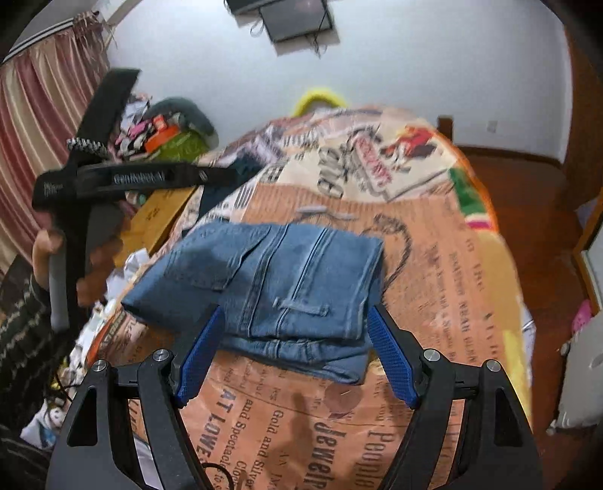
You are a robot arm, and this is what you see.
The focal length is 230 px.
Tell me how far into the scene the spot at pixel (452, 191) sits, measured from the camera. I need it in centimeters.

36.5

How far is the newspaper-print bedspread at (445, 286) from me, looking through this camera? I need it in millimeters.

238

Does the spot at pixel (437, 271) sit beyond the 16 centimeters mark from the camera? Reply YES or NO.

YES.

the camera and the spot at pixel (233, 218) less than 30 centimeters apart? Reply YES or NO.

NO.

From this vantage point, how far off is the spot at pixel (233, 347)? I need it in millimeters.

208

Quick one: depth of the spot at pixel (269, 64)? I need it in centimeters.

119.7

